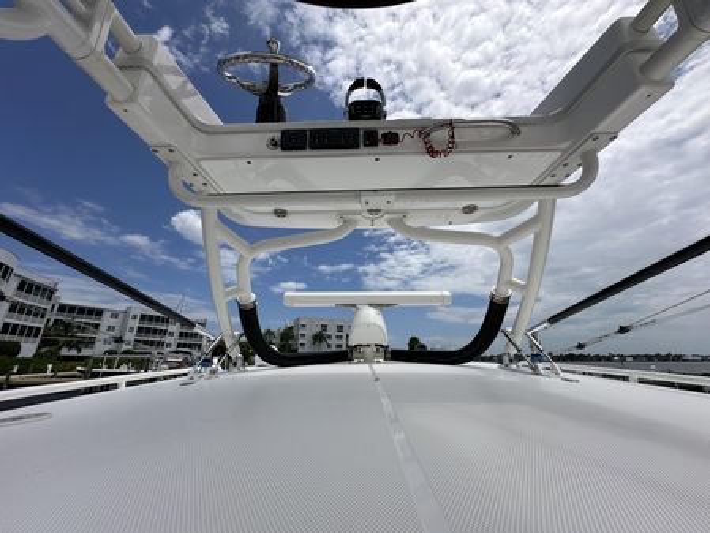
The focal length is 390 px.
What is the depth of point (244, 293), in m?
2.157
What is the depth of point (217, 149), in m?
1.408
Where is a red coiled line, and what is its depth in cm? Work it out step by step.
Location: (429, 141)
Edge pixels: (402, 136), (454, 141)
Apparent size = sqrt((454 - 402)**2 + (141 - 136)**2) = 52 px
Real size ~ 18.1 cm
Depth = focal length * real size / apparent size = 390 * 18.1 / 52 = 135.8 cm
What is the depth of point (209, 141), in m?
1.412
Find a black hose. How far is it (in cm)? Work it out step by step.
Location: (468, 348)
Edge pixels: (392, 359), (505, 317)
Apparent size = sqrt((505 - 392)**2 + (359 - 317)**2) = 121 px
Real size ~ 71.2 cm
Depth = focal length * real size / apparent size = 390 * 71.2 / 121 = 229.5 cm
